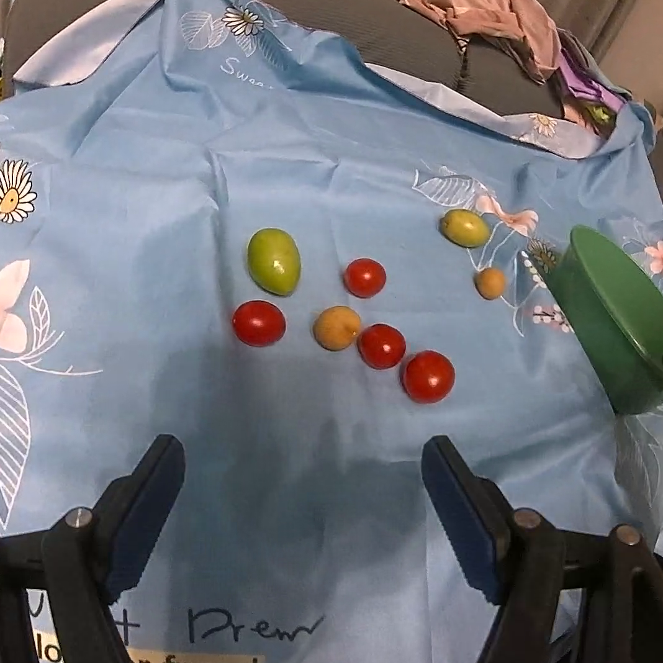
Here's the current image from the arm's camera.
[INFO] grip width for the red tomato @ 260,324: 30 mm
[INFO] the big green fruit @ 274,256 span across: 33 mm
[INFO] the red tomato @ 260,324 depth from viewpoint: 205 mm
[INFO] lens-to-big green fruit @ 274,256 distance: 226 mm
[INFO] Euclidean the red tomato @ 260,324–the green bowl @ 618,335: 272 mm
